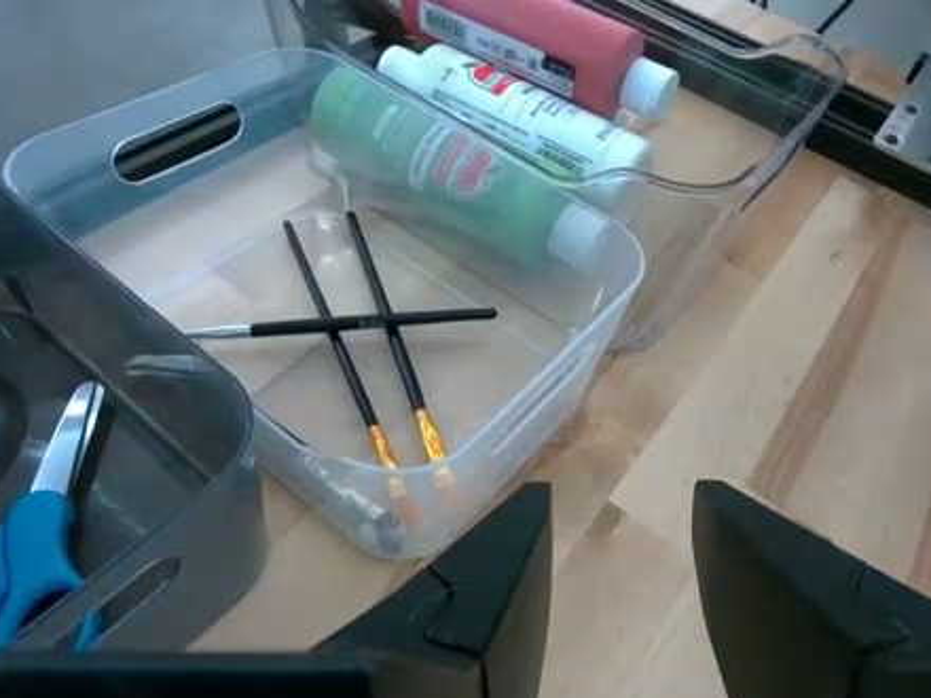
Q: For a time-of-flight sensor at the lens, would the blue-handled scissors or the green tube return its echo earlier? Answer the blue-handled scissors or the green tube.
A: The blue-handled scissors
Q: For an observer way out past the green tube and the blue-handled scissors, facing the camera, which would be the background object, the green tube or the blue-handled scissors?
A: The blue-handled scissors
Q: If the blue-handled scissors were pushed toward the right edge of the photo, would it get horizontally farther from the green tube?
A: No
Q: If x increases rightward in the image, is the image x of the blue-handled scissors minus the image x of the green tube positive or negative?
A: Negative
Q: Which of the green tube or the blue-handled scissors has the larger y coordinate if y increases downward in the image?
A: The blue-handled scissors
